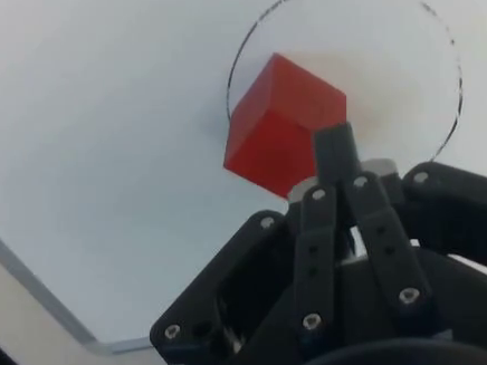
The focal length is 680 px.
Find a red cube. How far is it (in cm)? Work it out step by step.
Location: (287, 104)
Edges: (251, 181), (313, 75)
Apparent size = √((313 - 251)² + (181 - 75)²) = 123 px
Actual size ≈ 6.7 cm
Depth = focal length × actual size / apparent size = 680 × 6.7 / 123 = 37.0 cm
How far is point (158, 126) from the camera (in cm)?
41.4
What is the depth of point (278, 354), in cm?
14.0
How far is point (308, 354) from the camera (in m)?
0.134
